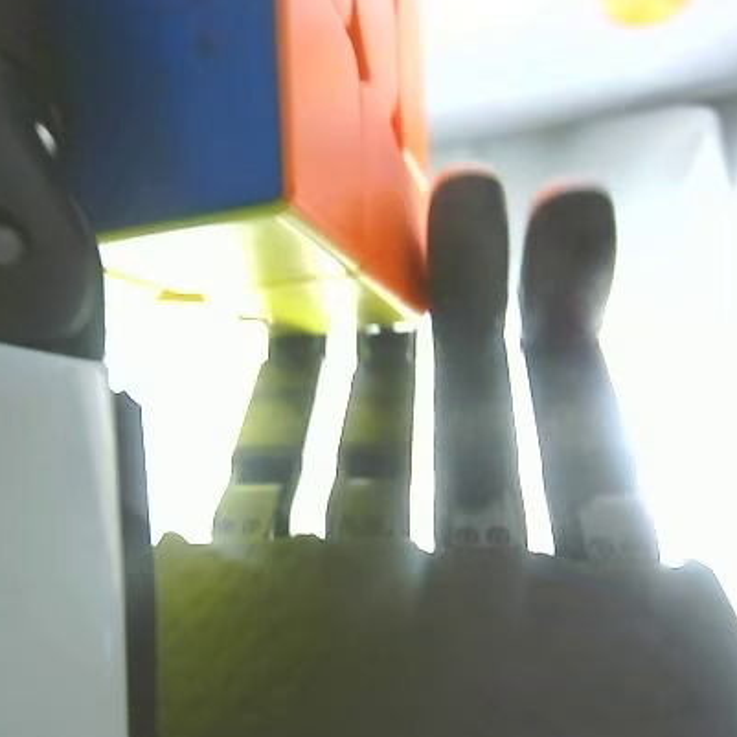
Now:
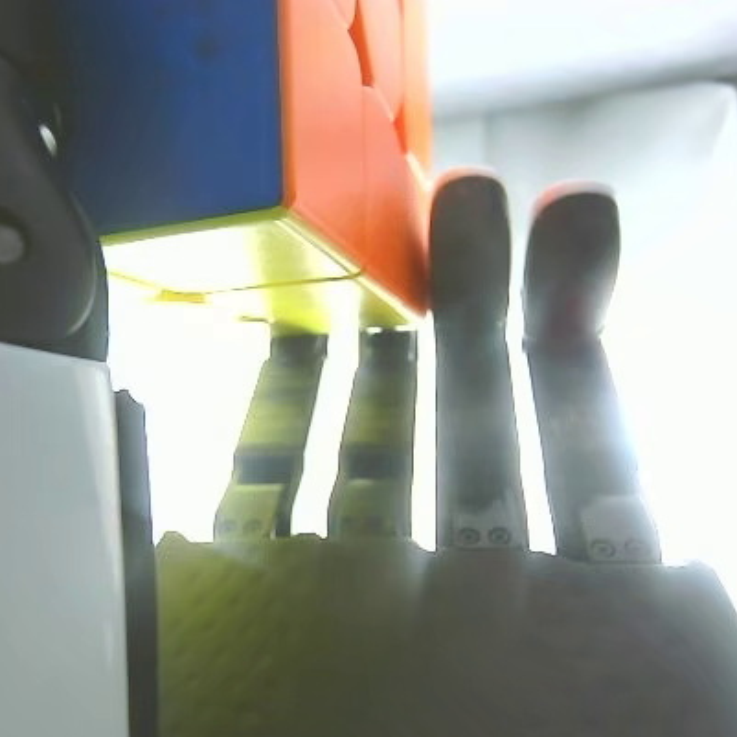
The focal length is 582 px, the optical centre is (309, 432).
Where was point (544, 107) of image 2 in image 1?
[532, 132]
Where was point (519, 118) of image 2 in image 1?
[508, 143]
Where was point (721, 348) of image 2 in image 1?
[710, 358]
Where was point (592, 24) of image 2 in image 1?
[574, 55]
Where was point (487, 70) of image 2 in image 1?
[476, 99]
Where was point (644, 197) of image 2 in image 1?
[630, 216]
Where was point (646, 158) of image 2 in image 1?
[630, 179]
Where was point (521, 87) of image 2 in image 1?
[508, 113]
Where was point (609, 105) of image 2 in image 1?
[593, 129]
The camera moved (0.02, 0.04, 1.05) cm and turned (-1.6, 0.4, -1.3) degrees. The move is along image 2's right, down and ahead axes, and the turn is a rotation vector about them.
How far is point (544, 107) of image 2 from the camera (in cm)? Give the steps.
In image 1: (532, 132)
Lens distortion: too large to triangulate
Depth: about 31.8 cm
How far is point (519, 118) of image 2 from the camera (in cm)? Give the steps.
In image 1: (508, 143)
Lens distortion: too large to triangulate
Depth: about 32.3 cm
